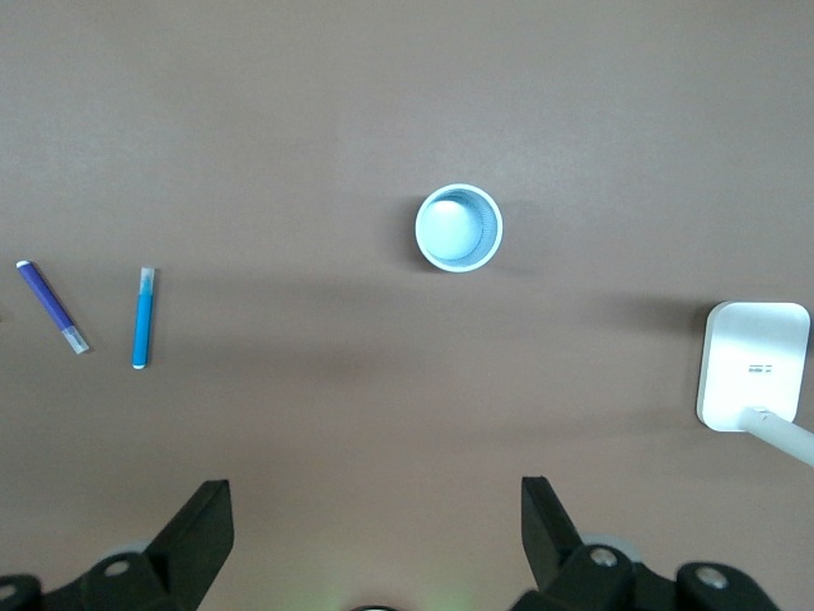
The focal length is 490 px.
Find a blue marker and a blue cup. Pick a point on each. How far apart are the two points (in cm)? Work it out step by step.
Blue marker: pixel (27, 267), depth ≈ 60.7 cm
Blue cup: pixel (459, 222), depth ≈ 59.3 cm
Offset in the image plane ≈ 53.9 cm
Depth offset = 60.7 - 59.3 = 1.4 cm
Straight-line distance = √(offset in the image plane² + depth offset²) = √(53.9² + 1.4²) = 53.9 cm
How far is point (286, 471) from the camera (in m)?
0.663
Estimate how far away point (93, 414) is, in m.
0.651
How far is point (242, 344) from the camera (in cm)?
63.1
